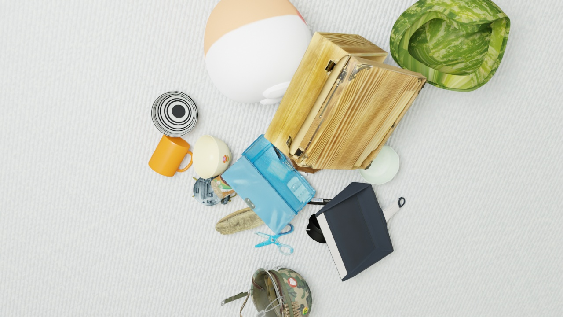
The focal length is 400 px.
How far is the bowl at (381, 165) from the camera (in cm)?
114.0
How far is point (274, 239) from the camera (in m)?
1.211
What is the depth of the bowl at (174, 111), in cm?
108.1
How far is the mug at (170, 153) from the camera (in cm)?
111.5
